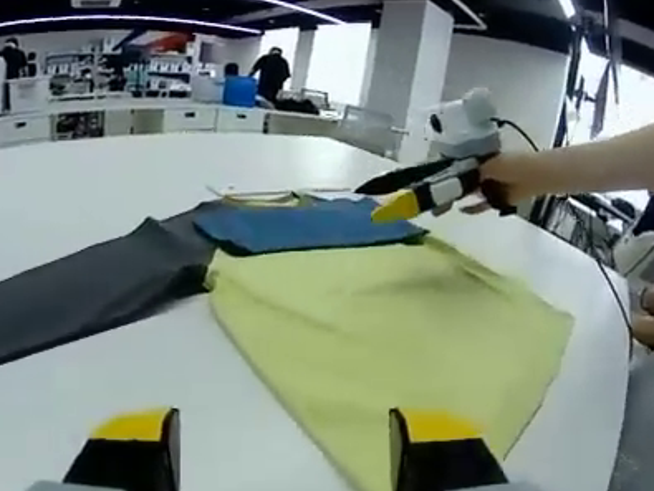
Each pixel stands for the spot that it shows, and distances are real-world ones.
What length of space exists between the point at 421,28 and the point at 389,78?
2.715 feet

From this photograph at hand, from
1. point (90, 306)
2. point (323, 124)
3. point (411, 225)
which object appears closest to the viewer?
point (90, 306)

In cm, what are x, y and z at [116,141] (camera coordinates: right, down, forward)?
(-55.8, -29.4, 79.0)

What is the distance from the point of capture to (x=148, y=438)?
3.04 inches

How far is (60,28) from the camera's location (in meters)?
3.92

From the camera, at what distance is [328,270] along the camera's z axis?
357mm

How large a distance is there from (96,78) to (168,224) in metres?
6.38

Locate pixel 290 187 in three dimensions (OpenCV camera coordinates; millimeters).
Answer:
(-62, -102, 604)

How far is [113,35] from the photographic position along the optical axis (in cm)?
463.1

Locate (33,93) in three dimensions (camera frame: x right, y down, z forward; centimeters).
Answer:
(-175.1, -99.7, 142.3)

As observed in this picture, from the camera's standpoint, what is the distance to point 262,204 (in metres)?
0.49

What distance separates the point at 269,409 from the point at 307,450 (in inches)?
1.42

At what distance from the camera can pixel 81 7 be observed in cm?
371.5

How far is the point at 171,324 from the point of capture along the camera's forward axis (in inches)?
9.42

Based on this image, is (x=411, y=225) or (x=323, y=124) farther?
(x=323, y=124)

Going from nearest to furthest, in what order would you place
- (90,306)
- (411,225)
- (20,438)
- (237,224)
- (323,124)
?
(20,438) → (90,306) → (237,224) → (411,225) → (323,124)

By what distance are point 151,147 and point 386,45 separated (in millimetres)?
4321

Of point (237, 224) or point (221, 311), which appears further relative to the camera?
point (237, 224)

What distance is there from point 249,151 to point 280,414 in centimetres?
76.1

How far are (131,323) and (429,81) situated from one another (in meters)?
4.72

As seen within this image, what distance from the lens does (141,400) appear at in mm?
171

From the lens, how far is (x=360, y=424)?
0.19 m

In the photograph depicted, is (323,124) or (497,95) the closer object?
(323,124)
